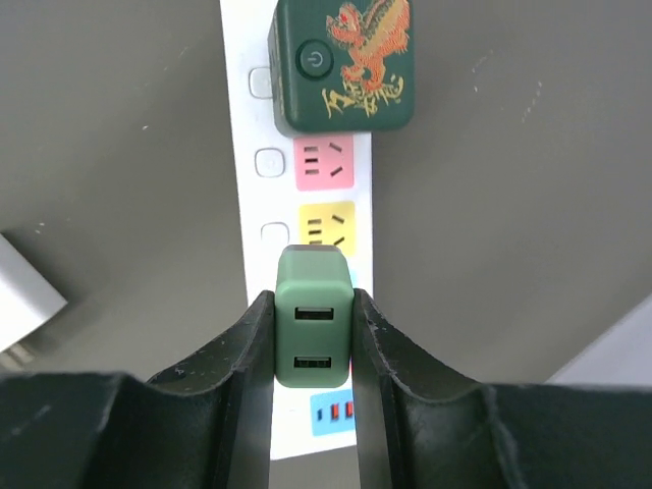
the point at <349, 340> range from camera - 13.0 centimetres
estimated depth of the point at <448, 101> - 26.0 centimetres
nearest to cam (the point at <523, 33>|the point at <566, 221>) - the point at <523, 33>
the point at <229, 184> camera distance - 24.6 centimetres
